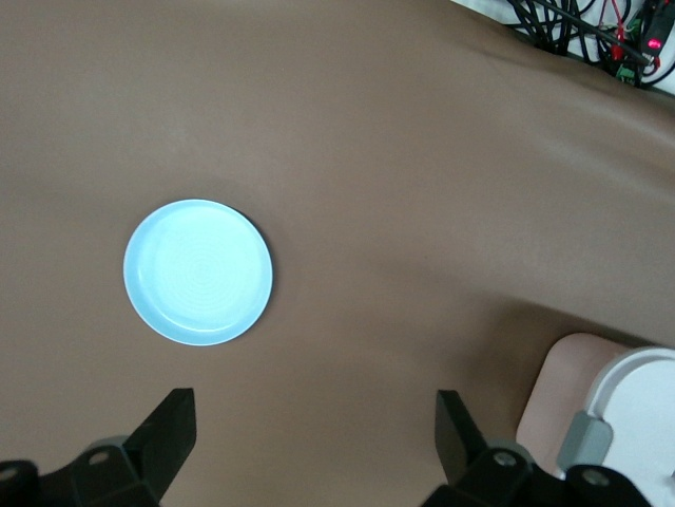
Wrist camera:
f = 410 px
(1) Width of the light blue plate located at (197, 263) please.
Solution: 18.5 cm
